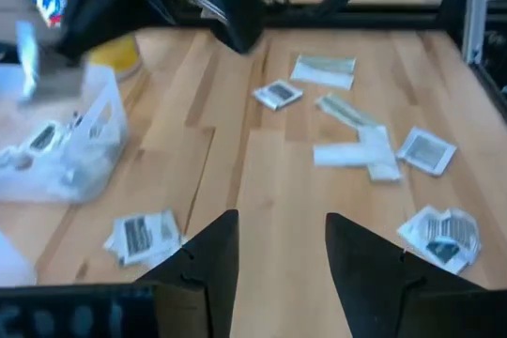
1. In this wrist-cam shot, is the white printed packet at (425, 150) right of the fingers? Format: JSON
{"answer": true}
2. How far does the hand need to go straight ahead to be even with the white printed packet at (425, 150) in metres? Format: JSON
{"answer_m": 0.237}
